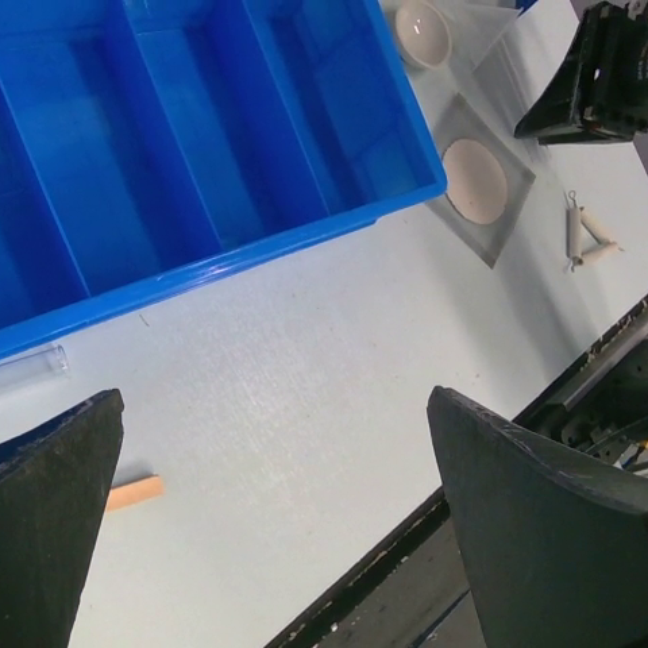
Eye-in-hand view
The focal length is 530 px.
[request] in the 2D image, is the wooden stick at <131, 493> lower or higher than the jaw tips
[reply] Lower
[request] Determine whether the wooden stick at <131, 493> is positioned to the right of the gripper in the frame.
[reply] No
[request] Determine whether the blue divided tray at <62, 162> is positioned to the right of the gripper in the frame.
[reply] No
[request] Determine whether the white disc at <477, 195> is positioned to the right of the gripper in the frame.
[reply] Yes
